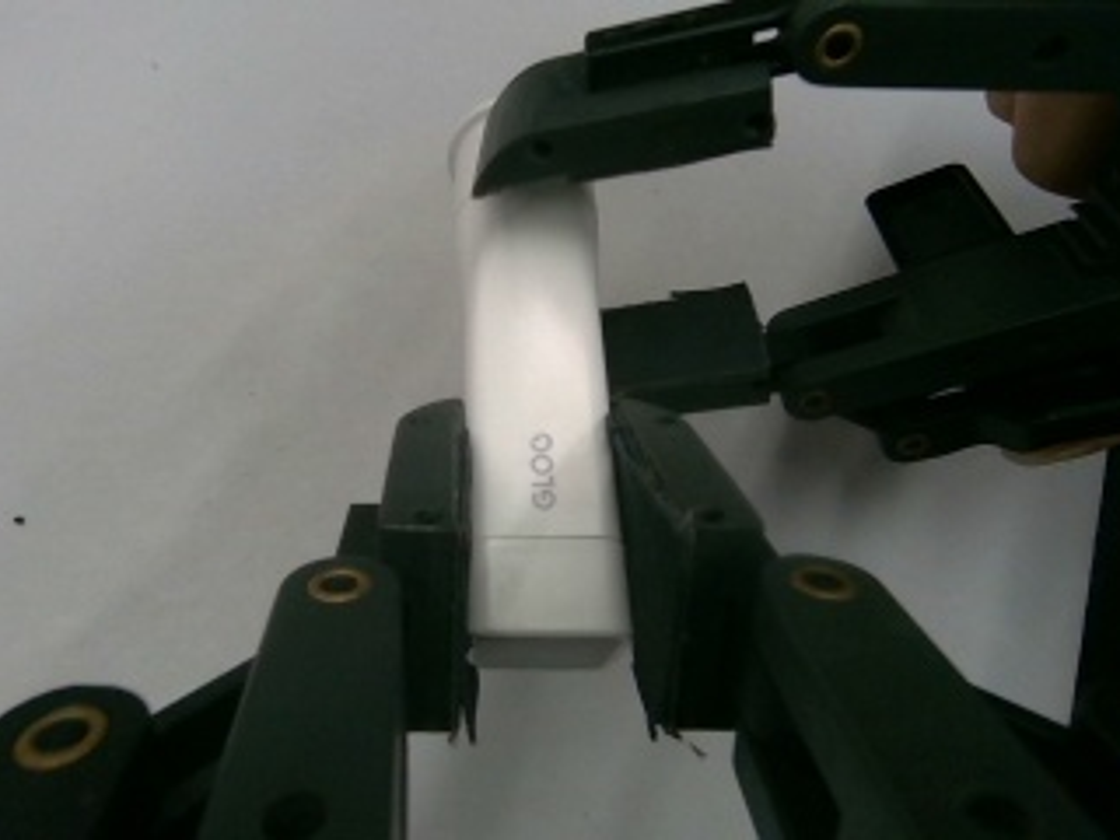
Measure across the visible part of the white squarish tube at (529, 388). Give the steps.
Physical size: about 1.7 cm
Endpoints: (468, 391), (604, 385)
Apparent size = sqrt((604 - 468)^2 + (391 - 385)^2) = 136 px
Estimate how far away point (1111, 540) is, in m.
0.174
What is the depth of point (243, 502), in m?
0.162
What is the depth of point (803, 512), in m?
0.172
